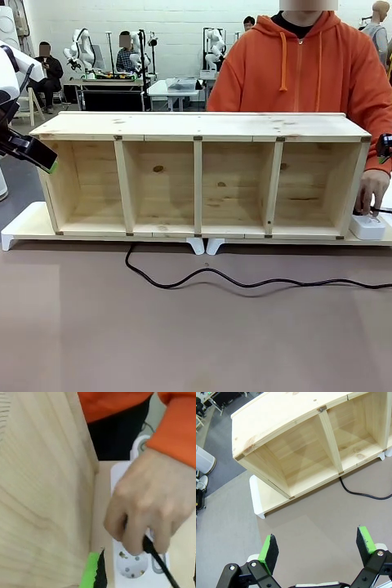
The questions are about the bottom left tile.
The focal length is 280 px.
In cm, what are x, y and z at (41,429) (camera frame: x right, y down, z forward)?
(-4.1, -4.2, 19.4)

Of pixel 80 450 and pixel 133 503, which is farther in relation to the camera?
pixel 80 450

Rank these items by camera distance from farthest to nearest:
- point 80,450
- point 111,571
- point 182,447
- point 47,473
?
point 111,571
point 80,450
point 182,447
point 47,473

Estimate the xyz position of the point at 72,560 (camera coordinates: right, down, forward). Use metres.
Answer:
(-0.030, 0.077, 0.304)

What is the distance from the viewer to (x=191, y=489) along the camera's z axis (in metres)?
0.26

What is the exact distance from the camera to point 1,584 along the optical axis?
140 mm

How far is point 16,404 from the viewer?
0.15 meters

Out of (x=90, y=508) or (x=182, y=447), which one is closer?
(x=182, y=447)

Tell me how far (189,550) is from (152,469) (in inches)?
6.46

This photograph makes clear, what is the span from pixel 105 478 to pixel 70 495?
0.14 metres

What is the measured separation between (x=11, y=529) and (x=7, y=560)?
1.7 cm

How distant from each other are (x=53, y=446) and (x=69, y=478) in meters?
0.06

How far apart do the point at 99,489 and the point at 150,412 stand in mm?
1249

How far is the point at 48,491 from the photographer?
221 mm

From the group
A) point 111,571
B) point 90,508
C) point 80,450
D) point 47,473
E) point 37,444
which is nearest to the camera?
point 37,444

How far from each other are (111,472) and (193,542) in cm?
14.9

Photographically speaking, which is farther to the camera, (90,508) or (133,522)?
(90,508)

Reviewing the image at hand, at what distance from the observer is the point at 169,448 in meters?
0.26

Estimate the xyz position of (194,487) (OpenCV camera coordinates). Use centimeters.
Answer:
(9.3, -0.2, 26.1)

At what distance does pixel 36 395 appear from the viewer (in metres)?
0.18

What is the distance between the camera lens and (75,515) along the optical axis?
0.31 metres

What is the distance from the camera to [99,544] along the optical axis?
1.285 ft

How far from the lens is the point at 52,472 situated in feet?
0.74
